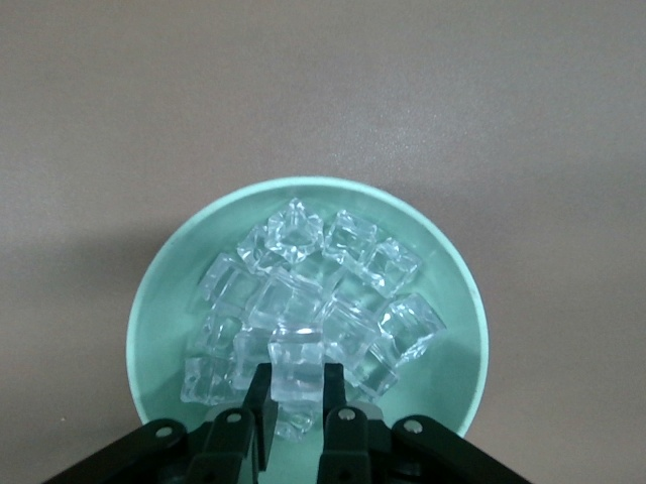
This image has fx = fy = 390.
- What's the camera depth reading for the spot at pixel (498, 338)? (Unit: mm) Leave out the unit.
= 203
- Is the spot at pixel (222, 246) more in the foreground than the spot at pixel (201, 441)?
= No.
- From where this photo was taken, how far away is the spot at pixel (618, 219)? (Unit: mm) Leave out the unit.
= 198
- Of the spot at pixel (172, 397) and the spot at pixel (322, 81), which has the smaller depth?
= spot at pixel (172, 397)
